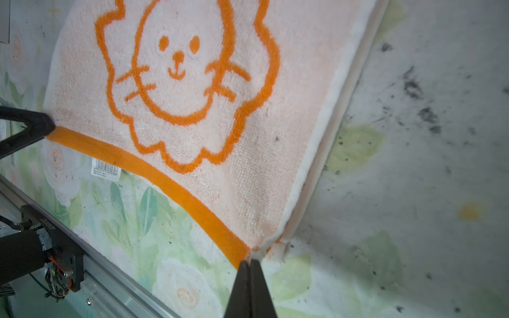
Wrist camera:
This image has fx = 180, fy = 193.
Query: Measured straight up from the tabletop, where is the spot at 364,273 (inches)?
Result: 0.0 inches.
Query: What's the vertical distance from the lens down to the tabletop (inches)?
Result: 4.5 inches.
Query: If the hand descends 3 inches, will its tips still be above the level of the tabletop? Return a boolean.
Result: False.
